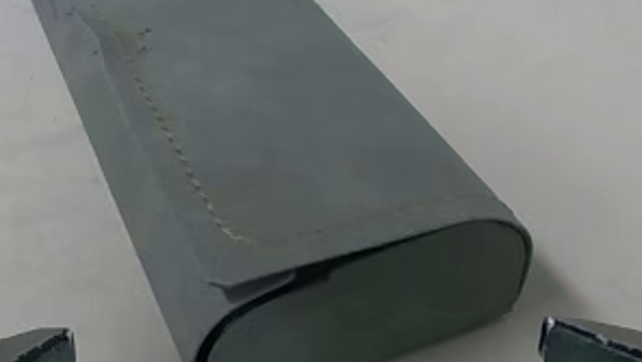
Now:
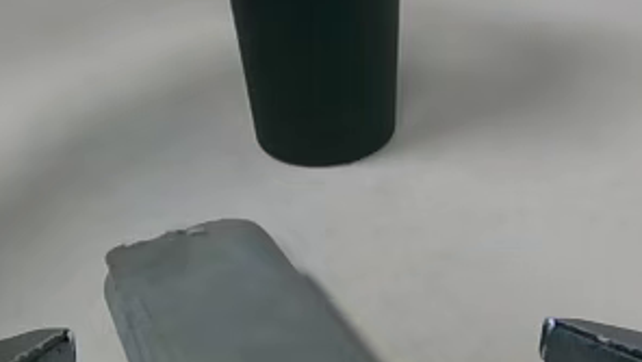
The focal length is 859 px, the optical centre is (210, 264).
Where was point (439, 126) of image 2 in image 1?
out of view
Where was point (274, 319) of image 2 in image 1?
out of view
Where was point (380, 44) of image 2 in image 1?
out of view
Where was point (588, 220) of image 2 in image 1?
out of view
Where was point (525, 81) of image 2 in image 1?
out of view
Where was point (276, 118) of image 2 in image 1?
out of view
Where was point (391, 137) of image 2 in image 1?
out of view
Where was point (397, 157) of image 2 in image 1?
out of view
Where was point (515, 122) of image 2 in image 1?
out of view
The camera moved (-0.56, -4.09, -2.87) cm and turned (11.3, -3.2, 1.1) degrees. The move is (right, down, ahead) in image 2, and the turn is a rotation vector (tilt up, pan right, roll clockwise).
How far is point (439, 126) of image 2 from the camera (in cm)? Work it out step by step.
In image 1: out of view, so can't triangulate
Estimated depth ≈ 33.8 cm
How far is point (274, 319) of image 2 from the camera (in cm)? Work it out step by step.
In image 1: out of view, so can't triangulate
Estimated depth ≈ 21.5 cm
